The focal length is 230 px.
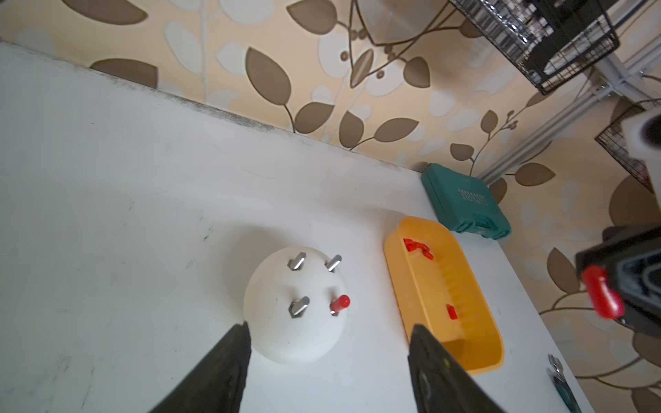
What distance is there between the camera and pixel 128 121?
1.183ft

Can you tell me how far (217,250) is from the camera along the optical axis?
317 millimetres

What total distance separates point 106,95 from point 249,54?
0.235m

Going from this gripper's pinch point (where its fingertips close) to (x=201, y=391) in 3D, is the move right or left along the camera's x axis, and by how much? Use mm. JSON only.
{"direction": "left", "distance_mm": 35}

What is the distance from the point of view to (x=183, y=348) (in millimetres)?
247

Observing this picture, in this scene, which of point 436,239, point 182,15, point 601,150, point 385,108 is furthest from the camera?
point 601,150

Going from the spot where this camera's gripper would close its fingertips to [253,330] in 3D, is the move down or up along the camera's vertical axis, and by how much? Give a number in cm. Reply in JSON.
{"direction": "down", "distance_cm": 6.3}

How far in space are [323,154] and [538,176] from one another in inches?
26.27

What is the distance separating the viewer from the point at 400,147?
25.83 inches

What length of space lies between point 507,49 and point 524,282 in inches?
25.33

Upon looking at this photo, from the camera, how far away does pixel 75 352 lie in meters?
0.212

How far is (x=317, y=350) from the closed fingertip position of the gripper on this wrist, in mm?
150

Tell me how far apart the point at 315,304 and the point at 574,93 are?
2.757 feet

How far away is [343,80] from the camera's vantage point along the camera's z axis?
0.485m

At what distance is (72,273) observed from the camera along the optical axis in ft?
0.786

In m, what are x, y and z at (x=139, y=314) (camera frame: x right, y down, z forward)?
(-0.203, 0.109, 0.246)

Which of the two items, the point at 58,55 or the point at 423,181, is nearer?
the point at 58,55

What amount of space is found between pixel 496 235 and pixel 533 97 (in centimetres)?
35.2

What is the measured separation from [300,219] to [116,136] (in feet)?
0.974

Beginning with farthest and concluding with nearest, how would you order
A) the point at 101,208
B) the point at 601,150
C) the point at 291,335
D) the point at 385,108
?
the point at 601,150 > the point at 385,108 > the point at 101,208 > the point at 291,335

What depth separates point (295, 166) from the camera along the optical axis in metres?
0.479

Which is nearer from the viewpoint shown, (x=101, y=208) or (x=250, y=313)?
(x=250, y=313)

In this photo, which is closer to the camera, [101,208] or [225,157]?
[101,208]

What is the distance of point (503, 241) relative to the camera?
75.1cm

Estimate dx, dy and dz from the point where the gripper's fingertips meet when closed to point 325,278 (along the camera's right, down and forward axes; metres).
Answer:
(-0.005, 0.020, 0.142)

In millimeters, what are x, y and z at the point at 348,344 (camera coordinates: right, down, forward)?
(27, 186, 330)

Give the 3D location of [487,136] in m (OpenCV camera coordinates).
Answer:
(0.463, -0.191, 0.676)
